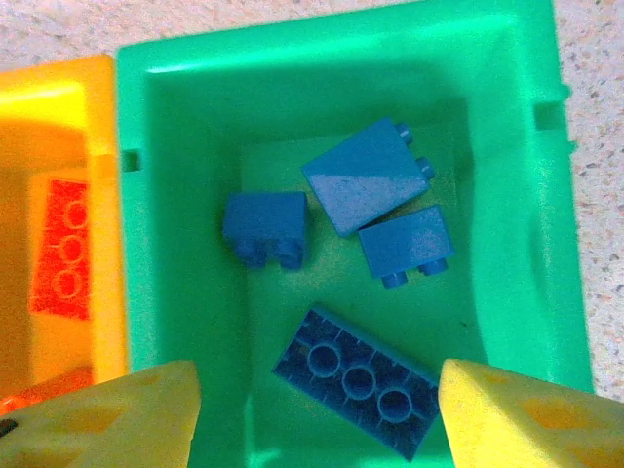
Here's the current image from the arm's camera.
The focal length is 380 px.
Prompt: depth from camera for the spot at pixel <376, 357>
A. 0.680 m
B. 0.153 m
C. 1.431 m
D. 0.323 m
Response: B.

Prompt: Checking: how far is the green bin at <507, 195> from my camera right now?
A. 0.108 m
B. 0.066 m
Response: A.

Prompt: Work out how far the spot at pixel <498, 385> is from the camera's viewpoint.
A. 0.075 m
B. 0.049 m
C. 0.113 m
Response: A.

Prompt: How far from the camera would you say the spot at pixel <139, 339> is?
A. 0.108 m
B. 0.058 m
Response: A.

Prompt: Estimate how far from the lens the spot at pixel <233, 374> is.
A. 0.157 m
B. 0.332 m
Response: A.

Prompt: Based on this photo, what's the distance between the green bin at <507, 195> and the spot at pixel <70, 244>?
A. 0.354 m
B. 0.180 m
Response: B.

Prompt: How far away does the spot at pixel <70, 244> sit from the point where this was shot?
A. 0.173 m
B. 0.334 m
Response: A.

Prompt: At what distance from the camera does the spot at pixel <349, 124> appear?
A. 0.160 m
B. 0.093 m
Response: A.

